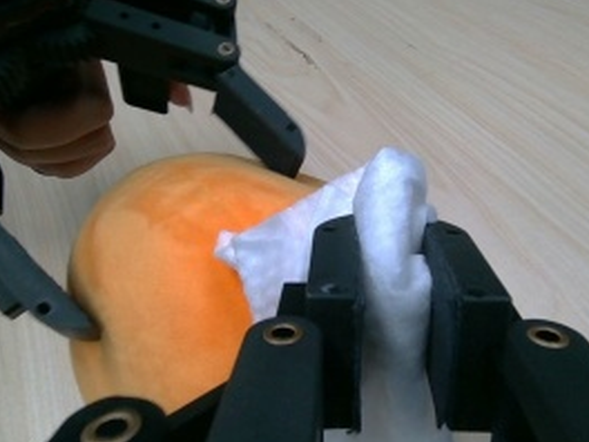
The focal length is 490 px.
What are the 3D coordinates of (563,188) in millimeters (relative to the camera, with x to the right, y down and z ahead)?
(155, -19, 266)

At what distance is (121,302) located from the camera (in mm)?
115

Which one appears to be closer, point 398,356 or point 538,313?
point 398,356

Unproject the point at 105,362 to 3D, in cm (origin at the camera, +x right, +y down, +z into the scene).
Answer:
(-4.3, 3.3, 11.6)

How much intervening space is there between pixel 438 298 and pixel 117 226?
85 mm

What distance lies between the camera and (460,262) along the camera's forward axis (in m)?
0.081

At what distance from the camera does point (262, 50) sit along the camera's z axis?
415mm

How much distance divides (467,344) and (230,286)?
0.057 m

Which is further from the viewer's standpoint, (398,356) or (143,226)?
(143,226)

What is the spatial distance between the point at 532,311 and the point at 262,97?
0.156 m

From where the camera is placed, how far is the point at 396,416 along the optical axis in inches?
3.42

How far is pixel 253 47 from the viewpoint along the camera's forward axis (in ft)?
1.375

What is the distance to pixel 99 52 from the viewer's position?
0.555 feet

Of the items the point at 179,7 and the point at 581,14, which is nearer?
the point at 179,7

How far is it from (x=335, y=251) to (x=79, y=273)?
0.079 m

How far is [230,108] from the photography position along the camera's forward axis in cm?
17.3

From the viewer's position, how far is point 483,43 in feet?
1.262
